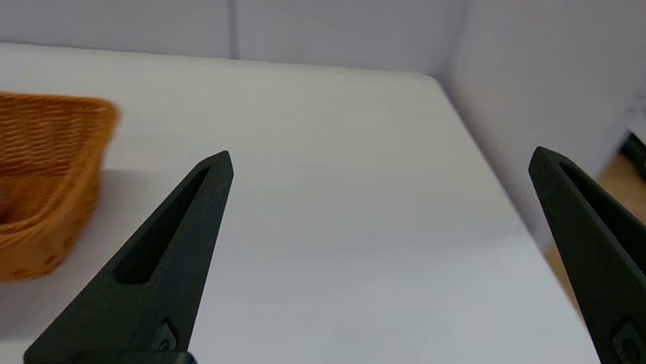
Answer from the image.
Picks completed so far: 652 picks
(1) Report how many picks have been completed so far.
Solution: 652 picks
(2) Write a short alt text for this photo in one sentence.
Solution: An open two-fingered gripper reaches over a mostly bare white table with a brown woven basket at the left.
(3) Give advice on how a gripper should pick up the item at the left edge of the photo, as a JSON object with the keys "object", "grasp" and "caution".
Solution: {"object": "woven basket", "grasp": "pinch the rim with one finger inside and one outside", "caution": "use gentle force so the weave is not crushed"}
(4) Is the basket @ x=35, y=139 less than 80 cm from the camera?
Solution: Yes.
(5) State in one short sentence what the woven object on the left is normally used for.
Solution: It is normally used for holding or carrying small items such as fruit or bread.
